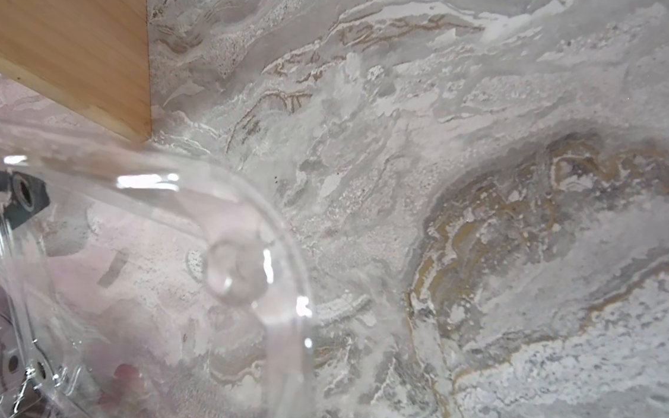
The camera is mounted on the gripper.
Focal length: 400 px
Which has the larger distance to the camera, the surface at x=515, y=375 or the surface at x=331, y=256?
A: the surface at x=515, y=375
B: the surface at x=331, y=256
B
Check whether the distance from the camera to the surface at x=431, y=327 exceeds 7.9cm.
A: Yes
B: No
A
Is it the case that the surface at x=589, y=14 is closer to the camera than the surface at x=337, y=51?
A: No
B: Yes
B
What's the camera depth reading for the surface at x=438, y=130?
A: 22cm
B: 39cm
A
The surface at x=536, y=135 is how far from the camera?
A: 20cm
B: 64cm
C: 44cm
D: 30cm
A
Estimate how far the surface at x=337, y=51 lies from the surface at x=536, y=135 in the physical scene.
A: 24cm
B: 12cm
B
